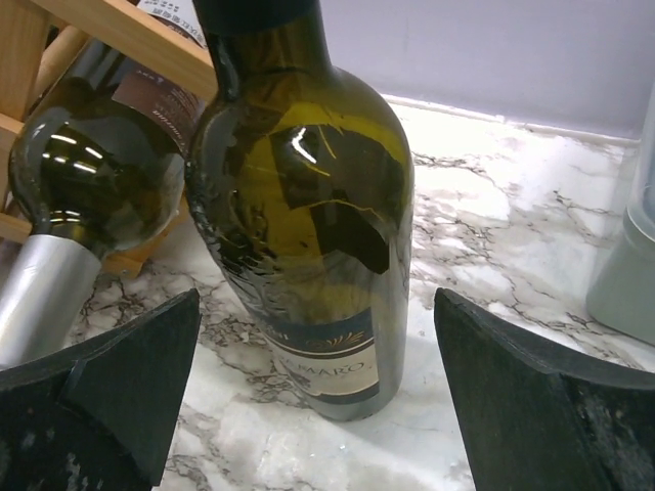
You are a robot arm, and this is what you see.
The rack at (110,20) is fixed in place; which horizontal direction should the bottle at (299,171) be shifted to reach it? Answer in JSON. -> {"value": "left"}
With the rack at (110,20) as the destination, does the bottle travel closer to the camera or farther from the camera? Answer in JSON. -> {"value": "farther"}
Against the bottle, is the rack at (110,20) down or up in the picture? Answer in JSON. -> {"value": "up"}
